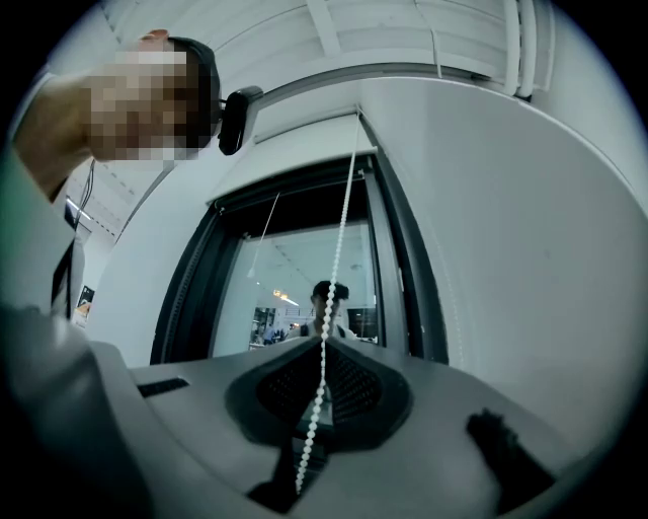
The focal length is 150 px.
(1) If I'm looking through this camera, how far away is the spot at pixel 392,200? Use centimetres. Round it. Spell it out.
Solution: Thirty-one centimetres
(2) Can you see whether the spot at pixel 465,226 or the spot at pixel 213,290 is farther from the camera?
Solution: The spot at pixel 213,290
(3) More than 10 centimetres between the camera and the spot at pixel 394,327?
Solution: Yes
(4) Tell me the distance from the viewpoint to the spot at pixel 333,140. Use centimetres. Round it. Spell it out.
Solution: Fifty-three centimetres
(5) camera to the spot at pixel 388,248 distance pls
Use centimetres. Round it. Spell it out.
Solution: Thirty centimetres
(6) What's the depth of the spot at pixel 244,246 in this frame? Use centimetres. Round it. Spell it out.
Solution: Seventy-three centimetres
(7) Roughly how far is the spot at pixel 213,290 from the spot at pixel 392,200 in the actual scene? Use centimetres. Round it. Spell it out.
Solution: Seventy-two centimetres
